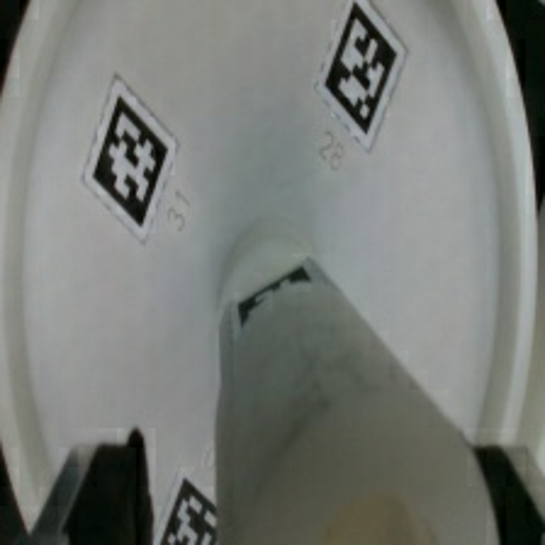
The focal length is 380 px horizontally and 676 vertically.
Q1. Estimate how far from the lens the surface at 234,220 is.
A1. Looks like 14.8 cm.

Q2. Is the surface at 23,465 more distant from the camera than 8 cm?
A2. Yes.

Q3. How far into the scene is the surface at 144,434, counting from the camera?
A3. 15.5 cm or so.

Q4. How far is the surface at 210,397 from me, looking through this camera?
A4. About 15.6 cm from the camera.

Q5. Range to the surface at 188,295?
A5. Its depth is about 15.0 cm.

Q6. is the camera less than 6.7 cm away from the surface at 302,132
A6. No.

